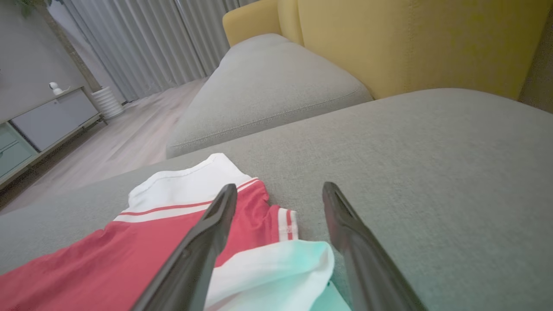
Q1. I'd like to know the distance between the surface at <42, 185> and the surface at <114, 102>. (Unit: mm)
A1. 1646mm.

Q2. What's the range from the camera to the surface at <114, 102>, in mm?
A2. 2774mm.

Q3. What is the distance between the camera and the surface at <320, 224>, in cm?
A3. 16.9cm.

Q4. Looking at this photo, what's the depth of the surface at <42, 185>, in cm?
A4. 154.7cm.

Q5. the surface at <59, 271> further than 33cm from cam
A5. Nope.

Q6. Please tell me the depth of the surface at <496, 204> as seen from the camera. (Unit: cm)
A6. 14.7cm.

